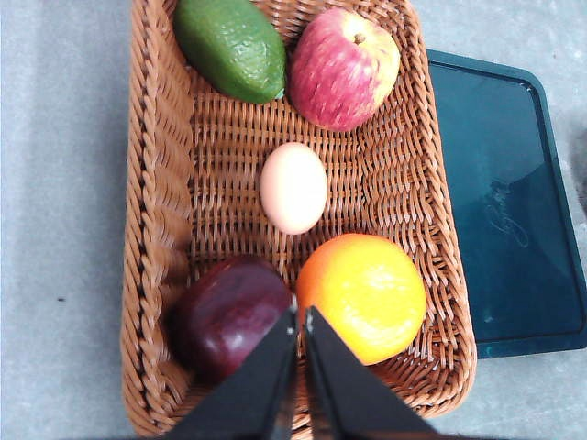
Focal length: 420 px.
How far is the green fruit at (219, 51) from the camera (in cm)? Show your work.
True size ≈ 6.5 cm
Edges: (183, 51), (284, 51)
Apparent size = 284 − 183 = 101 px
Depth = focal length × true size / apparent size = 420 × 6.5 / 101 = 27.0 cm
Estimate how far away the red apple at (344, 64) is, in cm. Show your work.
True size ≈ 7.6 cm
Edges: (315, 124), (367, 20)
Apparent size = √((367 − 315)² + (124 − 20)²) = 116 px
Depth = focal length × true size / apparent size = 420 × 7.6 / 116 = 27.5 cm
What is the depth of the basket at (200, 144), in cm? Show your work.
True size ≈ 19.7 cm
Edges: (127, 217), (451, 217)
Apparent size = 451 − 127 = 324 px
Depth = focal length × true size / apparent size = 420 × 19.7 / 324 = 25.5 cm
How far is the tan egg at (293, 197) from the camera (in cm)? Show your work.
True size ≈ 5.9 cm
Edges: (293, 142), (293, 234)
Apparent size = 234 − 142 = 92 px
Depth = focal length × true size / apparent size = 420 × 5.9 / 92 = 26.9 cm
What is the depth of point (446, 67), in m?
0.40
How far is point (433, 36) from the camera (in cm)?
40.7
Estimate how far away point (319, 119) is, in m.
0.29
